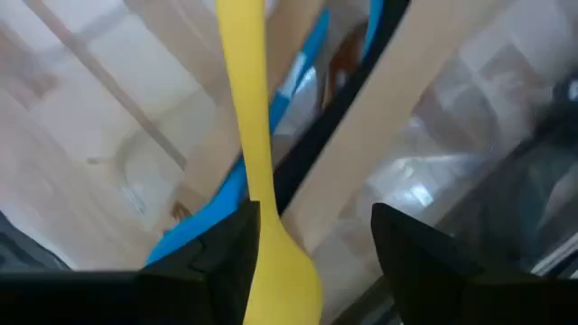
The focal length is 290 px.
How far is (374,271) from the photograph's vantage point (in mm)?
197

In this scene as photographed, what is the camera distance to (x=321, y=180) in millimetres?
122

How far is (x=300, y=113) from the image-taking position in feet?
0.606

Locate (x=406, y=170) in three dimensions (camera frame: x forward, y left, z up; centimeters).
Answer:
(19.5, -7.8, -0.4)

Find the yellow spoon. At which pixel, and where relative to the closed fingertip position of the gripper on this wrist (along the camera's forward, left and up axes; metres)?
(256,171), offset (0.000, 0.023, 0.016)

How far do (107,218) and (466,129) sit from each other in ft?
0.788

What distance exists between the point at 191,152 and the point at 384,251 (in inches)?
5.21

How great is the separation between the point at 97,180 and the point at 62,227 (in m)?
0.037

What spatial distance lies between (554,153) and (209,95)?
0.218m

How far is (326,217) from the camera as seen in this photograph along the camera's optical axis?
12.6 centimetres

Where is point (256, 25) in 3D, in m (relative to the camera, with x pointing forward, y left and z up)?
(0.094, 0.011, 0.044)

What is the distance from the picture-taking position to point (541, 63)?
0.198 m

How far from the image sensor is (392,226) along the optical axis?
85 millimetres

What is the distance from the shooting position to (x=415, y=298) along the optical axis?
0.247 ft

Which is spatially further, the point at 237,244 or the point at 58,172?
the point at 58,172

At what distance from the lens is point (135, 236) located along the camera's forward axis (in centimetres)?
18.3

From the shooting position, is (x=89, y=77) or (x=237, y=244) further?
(x=89, y=77)
